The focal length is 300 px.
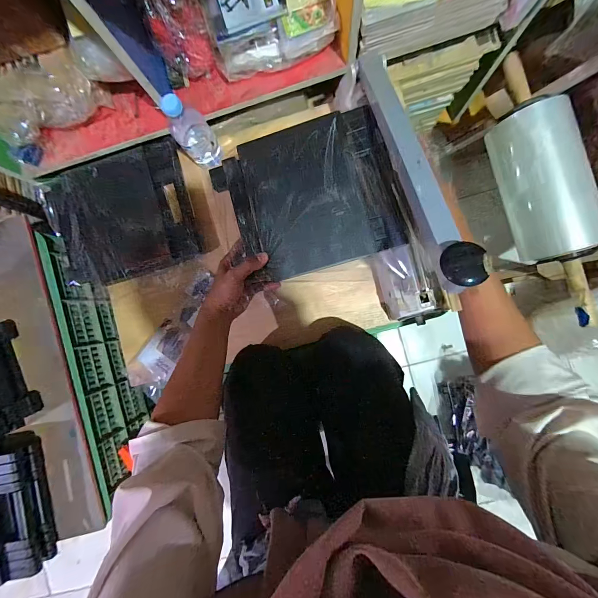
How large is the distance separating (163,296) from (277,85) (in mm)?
414

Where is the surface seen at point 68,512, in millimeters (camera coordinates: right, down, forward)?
(-429, 396, 550)

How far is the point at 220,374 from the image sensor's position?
41.0 centimetres

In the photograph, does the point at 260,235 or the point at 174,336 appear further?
the point at 174,336

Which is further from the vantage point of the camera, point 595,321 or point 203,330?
point 595,321

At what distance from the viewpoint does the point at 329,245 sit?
432mm

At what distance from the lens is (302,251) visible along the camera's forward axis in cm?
43.5

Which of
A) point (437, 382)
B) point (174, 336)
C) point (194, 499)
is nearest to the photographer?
point (194, 499)

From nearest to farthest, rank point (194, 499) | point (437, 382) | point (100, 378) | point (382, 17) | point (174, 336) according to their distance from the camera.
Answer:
point (194, 499) < point (382, 17) < point (174, 336) < point (100, 378) < point (437, 382)

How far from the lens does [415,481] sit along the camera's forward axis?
0.38 meters

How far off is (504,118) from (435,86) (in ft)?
0.49

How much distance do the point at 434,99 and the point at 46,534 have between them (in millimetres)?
1091

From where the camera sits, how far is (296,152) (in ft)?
1.42

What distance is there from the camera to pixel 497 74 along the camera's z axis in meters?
0.62

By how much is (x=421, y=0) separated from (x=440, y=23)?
2.26 inches

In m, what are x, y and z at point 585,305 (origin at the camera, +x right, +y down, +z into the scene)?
(0.543, 0.012, 0.561)

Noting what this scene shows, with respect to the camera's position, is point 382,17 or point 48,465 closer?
point 382,17

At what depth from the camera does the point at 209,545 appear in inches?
10.14

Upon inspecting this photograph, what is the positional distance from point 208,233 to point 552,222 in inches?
25.15

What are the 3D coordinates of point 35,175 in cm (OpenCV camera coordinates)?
(-46.2, -21.6, 51.9)

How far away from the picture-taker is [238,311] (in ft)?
1.46

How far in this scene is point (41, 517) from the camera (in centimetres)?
52.0

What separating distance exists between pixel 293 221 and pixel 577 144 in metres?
0.54
